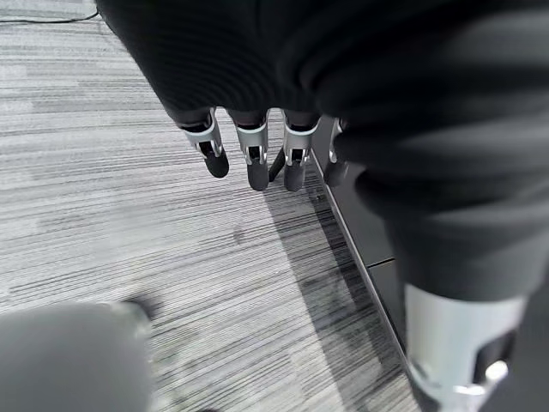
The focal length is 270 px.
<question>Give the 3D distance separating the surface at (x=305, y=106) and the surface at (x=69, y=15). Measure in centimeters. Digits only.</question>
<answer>90.5</answer>
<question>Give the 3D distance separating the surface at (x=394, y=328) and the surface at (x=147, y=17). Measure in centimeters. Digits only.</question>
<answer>55.5</answer>
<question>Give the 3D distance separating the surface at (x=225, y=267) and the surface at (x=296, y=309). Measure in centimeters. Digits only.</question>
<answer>19.4</answer>
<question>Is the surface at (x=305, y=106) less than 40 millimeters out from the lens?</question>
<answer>No</answer>
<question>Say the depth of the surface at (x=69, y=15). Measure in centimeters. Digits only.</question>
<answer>64.4</answer>
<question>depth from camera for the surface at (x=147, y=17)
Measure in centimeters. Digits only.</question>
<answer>5.8</answer>
